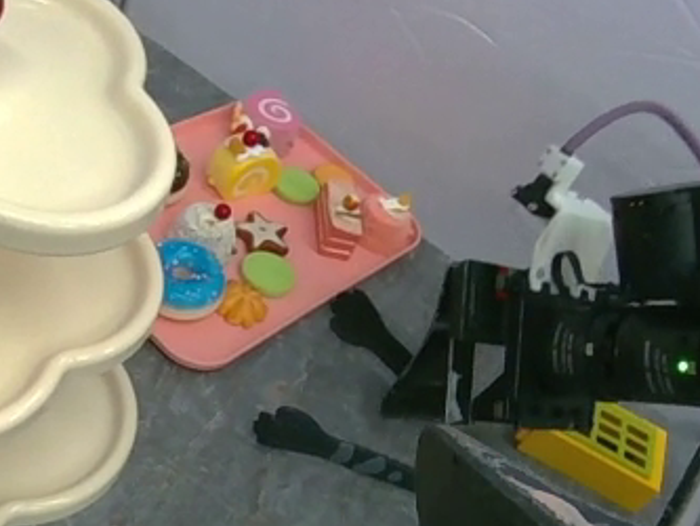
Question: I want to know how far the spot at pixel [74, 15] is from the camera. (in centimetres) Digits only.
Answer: 44.8

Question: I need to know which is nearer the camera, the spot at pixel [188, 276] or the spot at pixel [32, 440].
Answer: spot at pixel [32, 440]

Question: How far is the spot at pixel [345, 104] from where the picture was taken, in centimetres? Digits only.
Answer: 89.2

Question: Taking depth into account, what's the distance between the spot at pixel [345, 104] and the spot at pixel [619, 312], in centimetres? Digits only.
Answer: 41.3

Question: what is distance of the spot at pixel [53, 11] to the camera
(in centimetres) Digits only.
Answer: 44.5

